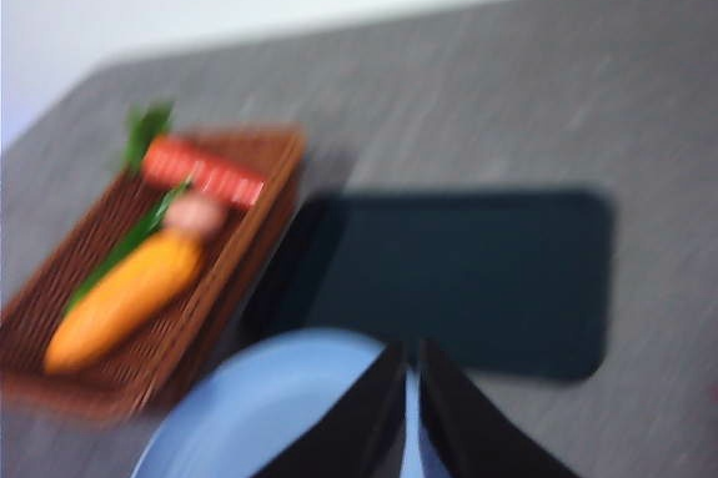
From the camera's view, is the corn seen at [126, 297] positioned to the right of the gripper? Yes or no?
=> no
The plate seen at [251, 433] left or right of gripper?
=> left
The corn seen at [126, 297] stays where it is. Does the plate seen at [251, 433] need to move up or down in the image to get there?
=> up
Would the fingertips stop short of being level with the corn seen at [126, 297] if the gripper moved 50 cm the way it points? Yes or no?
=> no
